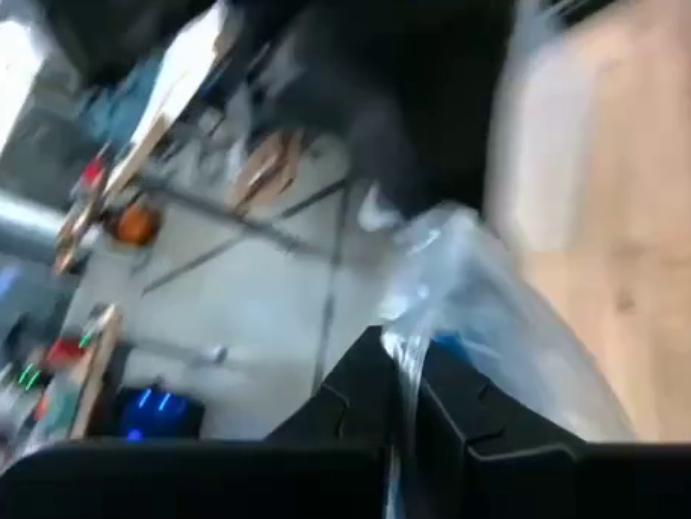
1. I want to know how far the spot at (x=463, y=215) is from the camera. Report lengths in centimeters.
Approximately 12.2 centimeters.
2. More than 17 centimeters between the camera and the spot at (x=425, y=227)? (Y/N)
N.
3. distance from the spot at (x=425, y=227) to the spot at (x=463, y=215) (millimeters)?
Approximately 10 millimeters.
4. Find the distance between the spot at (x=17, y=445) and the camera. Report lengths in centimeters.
Approximately 287.7 centimeters.
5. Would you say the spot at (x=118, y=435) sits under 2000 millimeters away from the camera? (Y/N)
N.
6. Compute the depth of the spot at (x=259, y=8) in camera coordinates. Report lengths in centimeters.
Approximately 13.6 centimeters.
